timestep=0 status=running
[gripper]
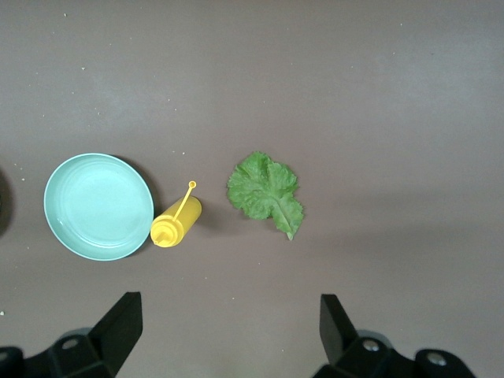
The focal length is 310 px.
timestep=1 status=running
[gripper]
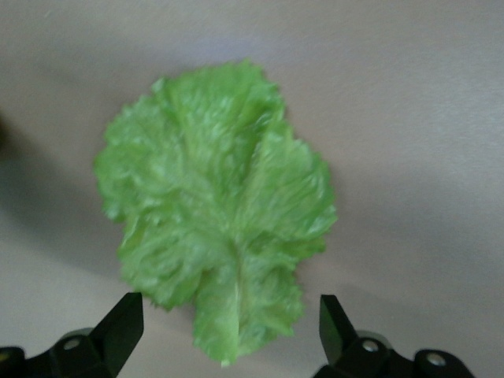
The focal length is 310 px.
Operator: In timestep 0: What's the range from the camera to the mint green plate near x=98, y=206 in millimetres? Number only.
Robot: 562
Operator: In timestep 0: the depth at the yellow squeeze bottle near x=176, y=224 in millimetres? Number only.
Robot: 418
